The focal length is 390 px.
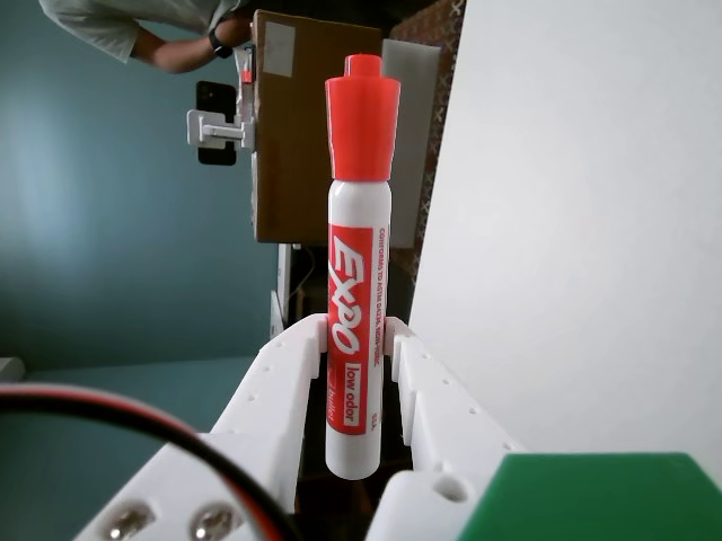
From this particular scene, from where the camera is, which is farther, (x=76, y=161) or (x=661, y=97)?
(x=76, y=161)

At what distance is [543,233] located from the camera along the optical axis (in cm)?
33.5

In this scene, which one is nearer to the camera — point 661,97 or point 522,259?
point 661,97

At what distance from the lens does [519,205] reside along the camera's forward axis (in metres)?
0.361

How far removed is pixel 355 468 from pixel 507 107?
0.350 metres

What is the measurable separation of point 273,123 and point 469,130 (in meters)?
0.567

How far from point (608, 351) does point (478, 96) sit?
0.283 meters

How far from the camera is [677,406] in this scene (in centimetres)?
23.5

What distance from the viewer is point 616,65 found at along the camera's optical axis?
0.265m

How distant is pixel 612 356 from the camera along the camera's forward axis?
27.6 centimetres

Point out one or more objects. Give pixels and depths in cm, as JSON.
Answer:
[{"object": "red marker", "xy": [360, 282], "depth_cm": 13.4}]

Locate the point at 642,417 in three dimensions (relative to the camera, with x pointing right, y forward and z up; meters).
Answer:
(0.186, 0.257, -0.093)

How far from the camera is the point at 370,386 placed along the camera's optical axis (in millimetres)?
149

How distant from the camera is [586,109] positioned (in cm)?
29.0

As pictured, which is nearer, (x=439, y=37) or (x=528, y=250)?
(x=528, y=250)

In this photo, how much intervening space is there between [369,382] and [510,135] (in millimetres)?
314

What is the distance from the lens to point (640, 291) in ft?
0.841

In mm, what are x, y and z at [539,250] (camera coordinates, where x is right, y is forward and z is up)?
(155, 338, 22)
